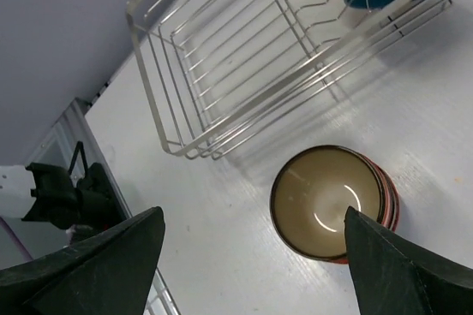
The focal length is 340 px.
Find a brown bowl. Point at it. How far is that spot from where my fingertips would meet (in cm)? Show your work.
Where the fingertips would meet: at (252, 217), depth ~ 14.9 cm
Brown bowl: at (327, 180), depth ~ 36.3 cm
Ahead = object depth - fingertip depth = 36.3 - 14.9 = 21.4 cm
Right of the fingertips ~ 7.3 cm
Down from the fingertips ~ -1.3 cm
Straight-line distance = sqrt(ahead**2 + right**2 + down**2) = sqrt(21.4**2 + 7.3**2 + (-1.3)**2) = 22.6 cm
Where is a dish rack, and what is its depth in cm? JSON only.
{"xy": [245, 48], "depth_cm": 55.3}
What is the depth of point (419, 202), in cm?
38.2
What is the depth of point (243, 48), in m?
0.555
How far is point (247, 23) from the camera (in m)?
0.563
